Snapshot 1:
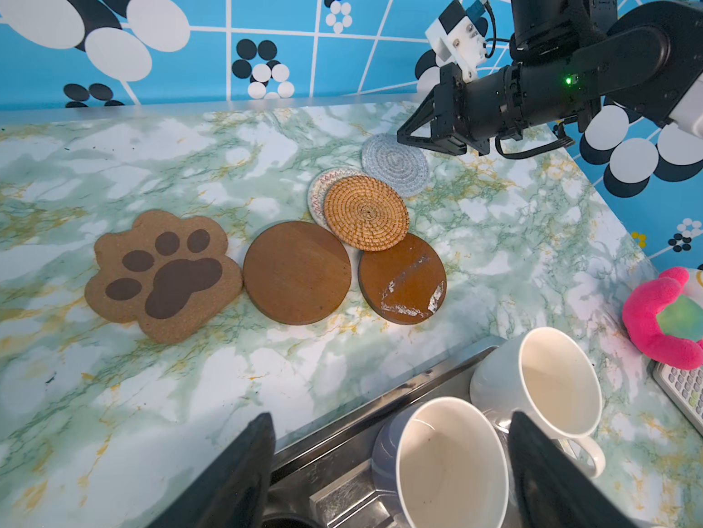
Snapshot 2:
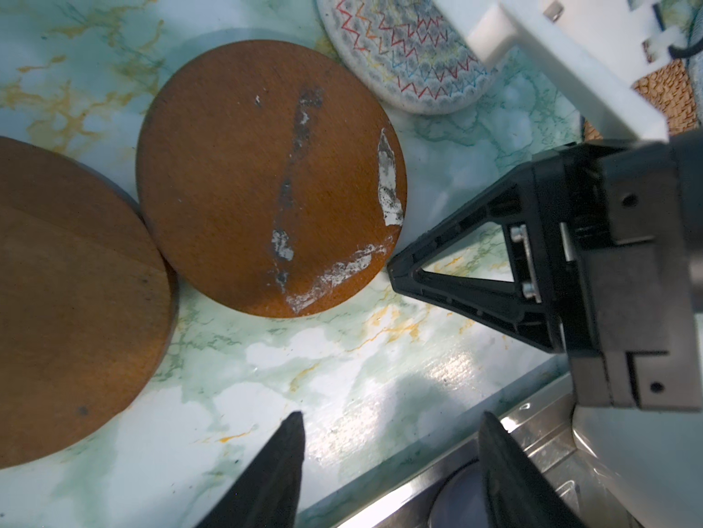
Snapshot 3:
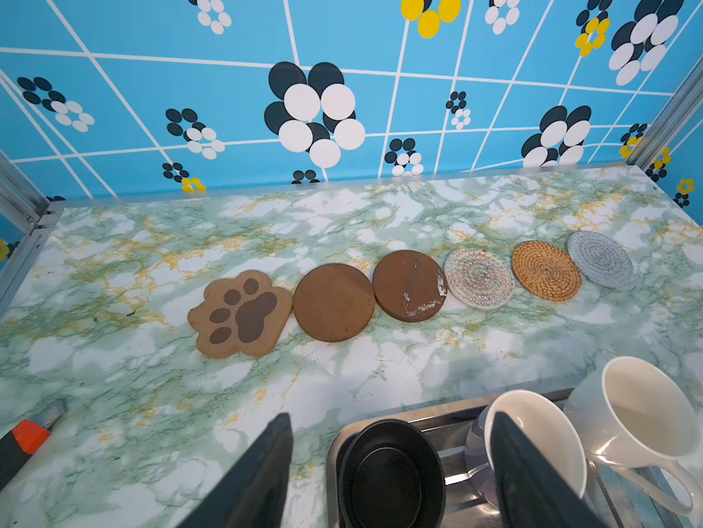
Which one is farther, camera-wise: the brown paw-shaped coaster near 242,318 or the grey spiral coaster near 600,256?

The grey spiral coaster.

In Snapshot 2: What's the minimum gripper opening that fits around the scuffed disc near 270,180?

10.8 centimeters.

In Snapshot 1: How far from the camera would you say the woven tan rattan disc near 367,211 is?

38.1 centimeters.

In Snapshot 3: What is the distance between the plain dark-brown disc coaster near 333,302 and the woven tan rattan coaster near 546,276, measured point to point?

32.5 centimeters.

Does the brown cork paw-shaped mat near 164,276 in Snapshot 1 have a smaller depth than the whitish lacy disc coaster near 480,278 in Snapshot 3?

Yes.

